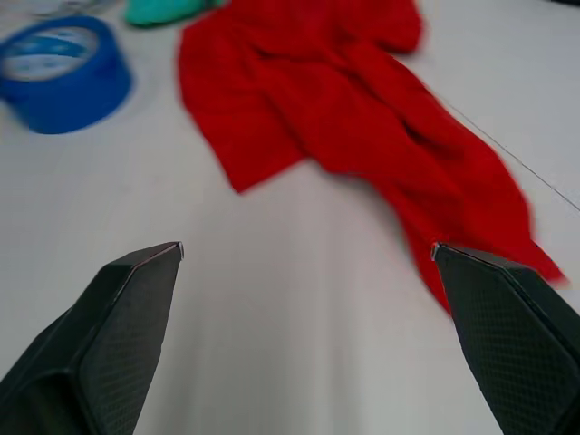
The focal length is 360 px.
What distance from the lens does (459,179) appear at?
0.229 m

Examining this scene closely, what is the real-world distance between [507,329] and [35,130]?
0.396 m

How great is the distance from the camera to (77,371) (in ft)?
0.175

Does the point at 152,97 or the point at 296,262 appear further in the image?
the point at 152,97

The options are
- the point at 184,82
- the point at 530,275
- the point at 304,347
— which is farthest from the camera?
the point at 184,82

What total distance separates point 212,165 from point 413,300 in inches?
7.15

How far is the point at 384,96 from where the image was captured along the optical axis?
0.283 metres

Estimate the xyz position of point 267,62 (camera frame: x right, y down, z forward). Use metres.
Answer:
(-0.020, -0.144, 0.334)

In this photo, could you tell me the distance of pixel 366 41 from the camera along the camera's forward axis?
336mm

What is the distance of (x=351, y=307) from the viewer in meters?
0.211

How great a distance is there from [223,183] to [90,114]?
15.4 centimetres

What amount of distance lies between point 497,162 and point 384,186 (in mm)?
77

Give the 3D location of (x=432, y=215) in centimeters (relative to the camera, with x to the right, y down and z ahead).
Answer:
(9.2, 0.1, 22.5)

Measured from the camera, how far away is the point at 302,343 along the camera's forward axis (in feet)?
0.659

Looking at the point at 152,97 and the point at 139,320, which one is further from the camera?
the point at 152,97

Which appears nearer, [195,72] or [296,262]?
[296,262]

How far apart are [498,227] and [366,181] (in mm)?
92

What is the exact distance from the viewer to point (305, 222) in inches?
9.80

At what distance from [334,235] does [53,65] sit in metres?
0.290

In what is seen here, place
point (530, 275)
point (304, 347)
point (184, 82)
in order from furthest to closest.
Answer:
point (184, 82) > point (304, 347) > point (530, 275)

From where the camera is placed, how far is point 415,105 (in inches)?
10.83

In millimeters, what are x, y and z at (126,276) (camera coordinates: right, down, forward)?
(-32, 12, 69)

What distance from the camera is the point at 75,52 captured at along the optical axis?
31.9cm
